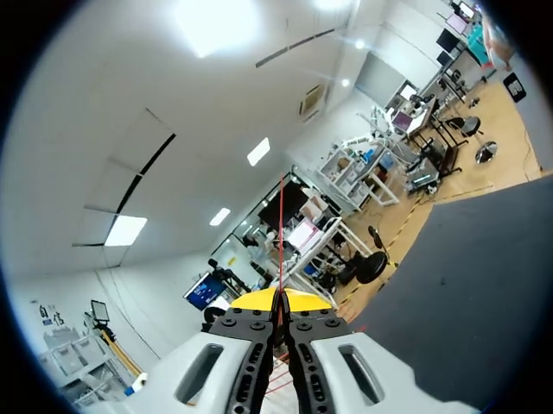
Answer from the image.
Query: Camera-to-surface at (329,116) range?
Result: 15.5 feet
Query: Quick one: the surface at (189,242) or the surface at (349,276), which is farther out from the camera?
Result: the surface at (189,242)
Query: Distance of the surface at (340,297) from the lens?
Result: 6.6 feet
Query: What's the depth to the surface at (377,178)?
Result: 8.5 feet
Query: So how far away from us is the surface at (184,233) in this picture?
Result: 12.2 feet
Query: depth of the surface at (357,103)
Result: 15.2 feet
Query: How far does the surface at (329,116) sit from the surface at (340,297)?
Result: 15.7 feet
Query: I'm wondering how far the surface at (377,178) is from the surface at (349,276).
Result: 5.2 feet
